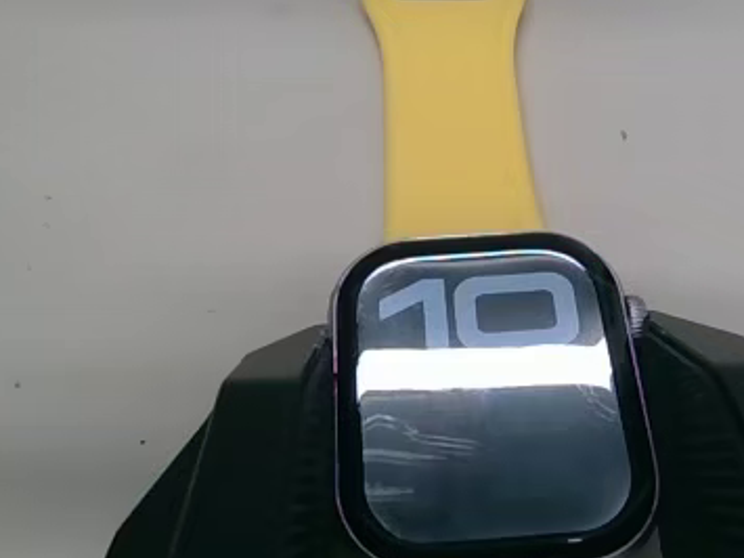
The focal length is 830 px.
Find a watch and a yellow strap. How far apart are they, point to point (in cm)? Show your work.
Watch: at (491, 410), depth: about 8.8 cm
Yellow strap: at (457, 168), depth: about 12.1 cm
Difference across the image: about 2.9 cm
Depth difference = 12.1 - 8.8 = 3.3 cm
Straight-line distance = sqrt(difference across the image^2 + depth difference^2) = sqrt(2.9^2 + 3.3^2) = 4.4 cm
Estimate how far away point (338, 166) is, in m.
0.126
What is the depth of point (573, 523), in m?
0.082
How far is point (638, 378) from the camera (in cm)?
9.0
